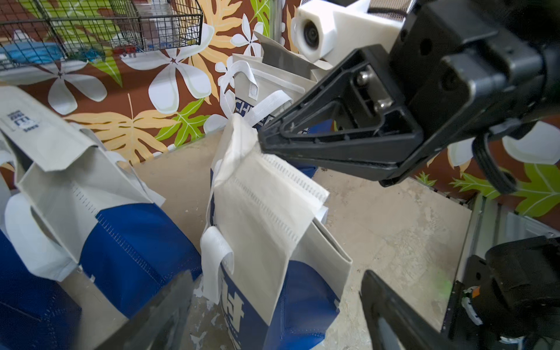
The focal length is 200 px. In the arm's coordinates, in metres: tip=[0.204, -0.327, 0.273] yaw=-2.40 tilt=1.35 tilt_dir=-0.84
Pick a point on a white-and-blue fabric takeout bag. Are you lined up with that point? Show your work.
White-and-blue fabric takeout bag: pixel (267, 230)
Where the gripper would land, going straight down: (277, 295)
Gap right in the picture ≈ -0.006 m
Gap up in the picture ≈ 0.020 m
Picture right, in the arm's axes = (cos(yaw), sin(yaw)) = (cos(-2.40), sin(-2.40)) = (-0.737, -0.675)
Picture up, in the arm's axes = (-sin(yaw), cos(yaw)) = (0.675, -0.737)
Move = gap right × picture right + gap up × picture up = -0.006 × (-0.737, -0.675) + 0.020 × (0.675, -0.737) = (0.018, -0.011) m
Goal = tip + move = (0.204, -0.327) + (0.018, -0.011) = (0.222, -0.338) m
Length of the move = √(0.018² + (-0.011)²) = 0.021 m
Lined up (within 0.02 m)? 0.021 ≥ 0.02, so no
